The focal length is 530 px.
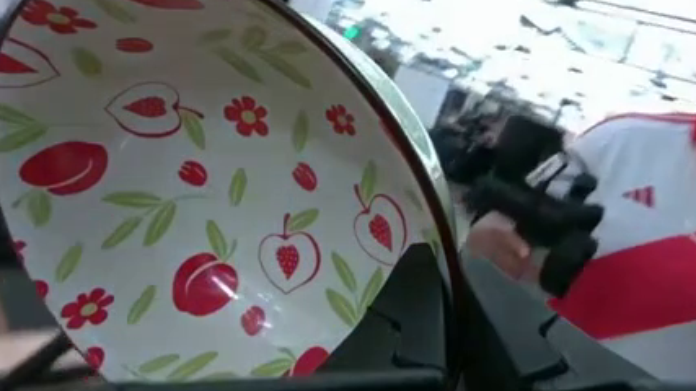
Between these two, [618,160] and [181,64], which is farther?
[618,160]

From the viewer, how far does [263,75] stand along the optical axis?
0.446 feet

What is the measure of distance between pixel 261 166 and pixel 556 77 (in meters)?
4.38

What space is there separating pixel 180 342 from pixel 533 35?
4361 mm

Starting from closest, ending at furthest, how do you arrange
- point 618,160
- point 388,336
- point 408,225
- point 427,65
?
point 388,336 → point 408,225 → point 618,160 → point 427,65

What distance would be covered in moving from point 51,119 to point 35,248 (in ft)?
0.12

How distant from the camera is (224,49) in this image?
0.13 metres

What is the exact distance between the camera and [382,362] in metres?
0.06

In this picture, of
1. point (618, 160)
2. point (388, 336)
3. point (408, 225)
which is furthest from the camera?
point (618, 160)

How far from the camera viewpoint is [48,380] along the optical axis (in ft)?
2.60

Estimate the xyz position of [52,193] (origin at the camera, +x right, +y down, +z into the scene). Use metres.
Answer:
(-0.082, -0.001, 0.157)

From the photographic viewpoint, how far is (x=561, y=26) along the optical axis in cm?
396.4

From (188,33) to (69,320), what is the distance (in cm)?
8.7

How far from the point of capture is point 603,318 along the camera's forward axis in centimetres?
73.1

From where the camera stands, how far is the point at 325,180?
147mm

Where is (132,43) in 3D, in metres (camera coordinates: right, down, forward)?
(-0.054, -0.038, 0.137)

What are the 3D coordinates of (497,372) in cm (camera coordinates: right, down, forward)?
(2.0, 2.4, 7.0)

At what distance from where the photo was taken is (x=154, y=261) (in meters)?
0.16

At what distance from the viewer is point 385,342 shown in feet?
0.22

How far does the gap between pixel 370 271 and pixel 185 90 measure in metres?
0.07

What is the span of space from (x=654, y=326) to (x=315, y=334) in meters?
0.71

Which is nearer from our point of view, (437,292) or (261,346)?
(437,292)

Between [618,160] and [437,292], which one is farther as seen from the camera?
[618,160]
